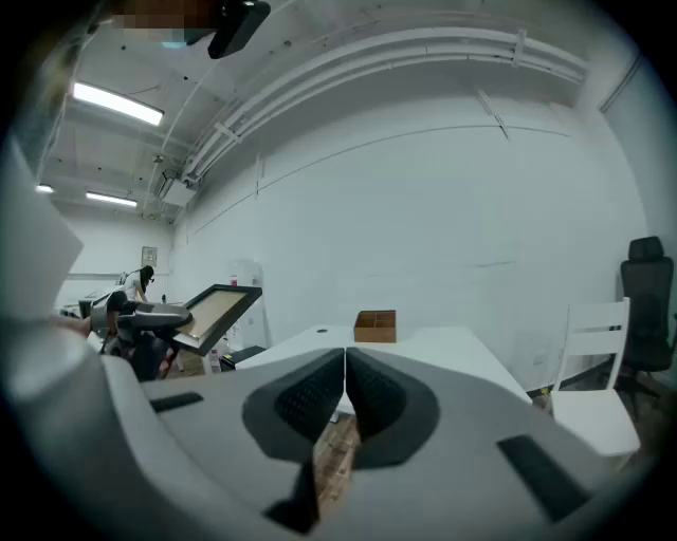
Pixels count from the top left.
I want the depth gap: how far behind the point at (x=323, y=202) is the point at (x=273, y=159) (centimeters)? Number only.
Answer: 21.8
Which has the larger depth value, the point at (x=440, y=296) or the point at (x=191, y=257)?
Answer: point at (x=191, y=257)
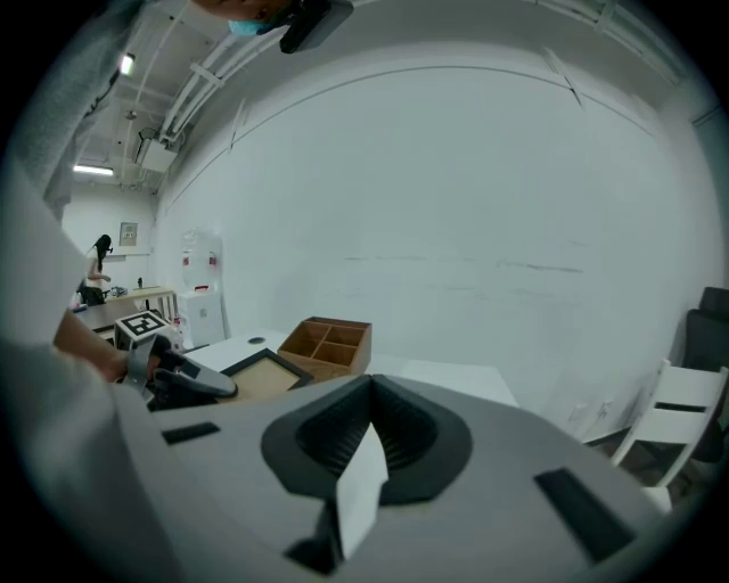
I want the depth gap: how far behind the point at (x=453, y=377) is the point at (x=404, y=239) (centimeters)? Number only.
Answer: 23.0
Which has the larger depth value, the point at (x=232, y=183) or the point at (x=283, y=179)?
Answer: point at (x=232, y=183)
